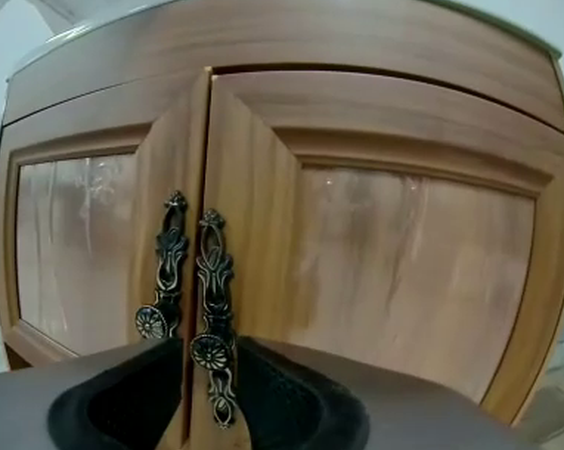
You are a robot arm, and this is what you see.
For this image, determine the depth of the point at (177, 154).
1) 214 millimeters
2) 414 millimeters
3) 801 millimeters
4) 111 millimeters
4) 111 millimeters
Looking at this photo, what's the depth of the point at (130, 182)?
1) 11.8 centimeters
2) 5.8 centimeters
1) 11.8 centimeters
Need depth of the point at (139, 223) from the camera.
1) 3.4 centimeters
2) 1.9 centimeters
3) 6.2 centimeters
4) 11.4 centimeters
4) 11.4 centimeters
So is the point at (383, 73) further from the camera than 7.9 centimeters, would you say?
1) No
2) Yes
2) Yes
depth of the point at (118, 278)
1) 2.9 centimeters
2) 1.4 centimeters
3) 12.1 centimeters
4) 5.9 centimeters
3) 12.1 centimeters
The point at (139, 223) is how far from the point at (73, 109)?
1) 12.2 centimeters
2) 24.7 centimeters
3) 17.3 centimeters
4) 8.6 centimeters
1) 12.2 centimeters
